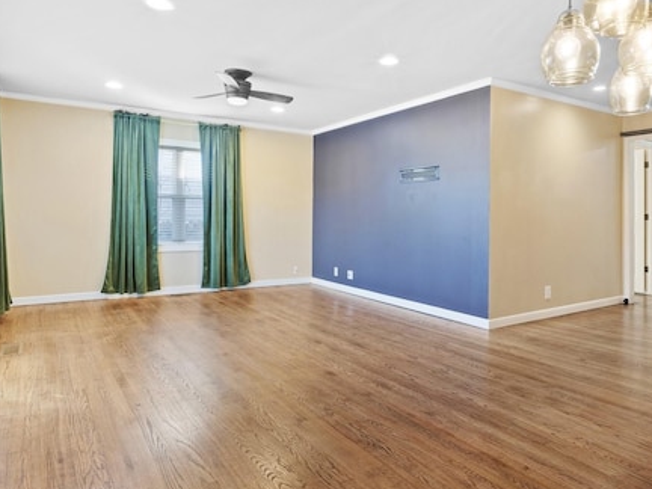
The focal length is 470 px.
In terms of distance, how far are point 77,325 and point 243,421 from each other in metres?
3.17

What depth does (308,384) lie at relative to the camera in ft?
10.9

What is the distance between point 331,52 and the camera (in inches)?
159

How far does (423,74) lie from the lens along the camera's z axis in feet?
15.0

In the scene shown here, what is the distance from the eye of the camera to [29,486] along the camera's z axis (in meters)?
2.18

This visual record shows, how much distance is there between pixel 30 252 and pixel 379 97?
472 cm

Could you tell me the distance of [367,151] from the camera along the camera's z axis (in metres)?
6.60

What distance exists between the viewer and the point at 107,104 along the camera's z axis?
638 cm

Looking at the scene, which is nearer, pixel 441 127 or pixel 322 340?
pixel 322 340

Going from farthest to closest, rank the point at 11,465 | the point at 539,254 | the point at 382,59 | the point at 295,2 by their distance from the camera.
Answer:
1. the point at 539,254
2. the point at 382,59
3. the point at 295,2
4. the point at 11,465

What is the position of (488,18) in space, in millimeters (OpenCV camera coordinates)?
(1170, -1626, 3237)

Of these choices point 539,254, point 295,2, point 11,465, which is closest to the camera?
point 11,465

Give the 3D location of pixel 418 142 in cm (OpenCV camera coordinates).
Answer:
(114, -125, 563)

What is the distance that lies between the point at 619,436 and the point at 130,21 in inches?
164

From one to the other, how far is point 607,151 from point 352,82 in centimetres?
347

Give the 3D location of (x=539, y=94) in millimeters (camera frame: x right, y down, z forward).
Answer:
(2392, -1681, 5036)

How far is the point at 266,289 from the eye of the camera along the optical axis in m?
7.44

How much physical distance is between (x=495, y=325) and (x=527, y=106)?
2.40 m

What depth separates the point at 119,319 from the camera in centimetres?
540

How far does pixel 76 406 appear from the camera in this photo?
9.95 ft

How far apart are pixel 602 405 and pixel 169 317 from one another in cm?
431

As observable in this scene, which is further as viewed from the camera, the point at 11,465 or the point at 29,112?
the point at 29,112

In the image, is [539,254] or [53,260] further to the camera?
[53,260]
